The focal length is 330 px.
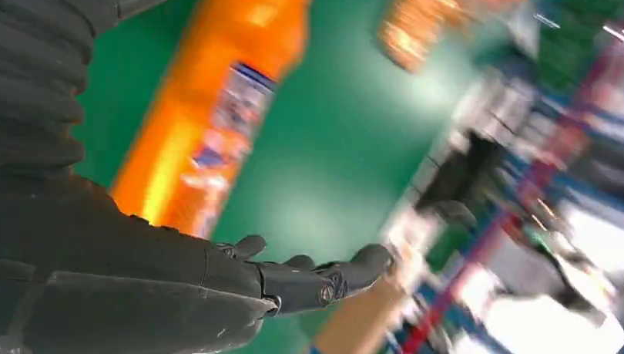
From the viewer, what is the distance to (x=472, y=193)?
921 mm

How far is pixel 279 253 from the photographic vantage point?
506mm

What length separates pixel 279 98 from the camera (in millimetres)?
352

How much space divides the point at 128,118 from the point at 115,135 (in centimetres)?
1.6

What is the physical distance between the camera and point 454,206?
3.083ft

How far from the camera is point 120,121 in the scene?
0.245 metres

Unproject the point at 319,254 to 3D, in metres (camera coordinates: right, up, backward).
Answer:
(0.013, -0.141, -0.611)

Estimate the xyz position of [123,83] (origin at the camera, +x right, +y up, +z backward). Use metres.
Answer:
(-0.134, 0.066, -0.235)

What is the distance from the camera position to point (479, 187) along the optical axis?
0.917 metres

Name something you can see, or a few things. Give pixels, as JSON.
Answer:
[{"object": "orange bottle", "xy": [206, 121]}]

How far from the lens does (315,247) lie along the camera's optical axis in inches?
23.08

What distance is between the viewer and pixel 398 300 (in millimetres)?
884
